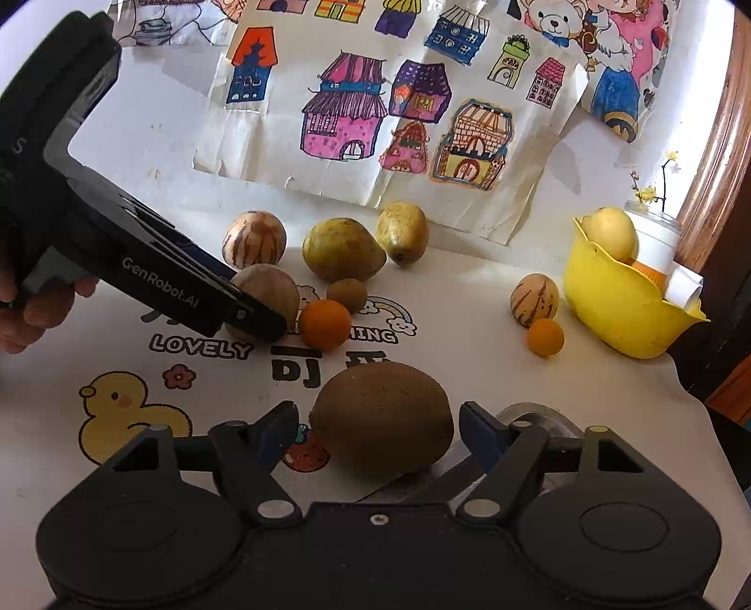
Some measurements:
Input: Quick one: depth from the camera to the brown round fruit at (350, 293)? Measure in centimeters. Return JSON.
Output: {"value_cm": 24.6}
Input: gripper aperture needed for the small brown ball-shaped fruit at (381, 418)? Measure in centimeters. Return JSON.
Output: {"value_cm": 5.6}
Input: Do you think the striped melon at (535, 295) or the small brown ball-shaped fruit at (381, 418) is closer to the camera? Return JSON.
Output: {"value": "small brown ball-shaped fruit"}
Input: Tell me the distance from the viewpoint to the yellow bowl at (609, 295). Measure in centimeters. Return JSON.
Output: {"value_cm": 30.4}
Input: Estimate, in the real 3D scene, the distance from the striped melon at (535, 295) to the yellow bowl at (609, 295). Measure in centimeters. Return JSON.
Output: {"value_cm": 9.1}
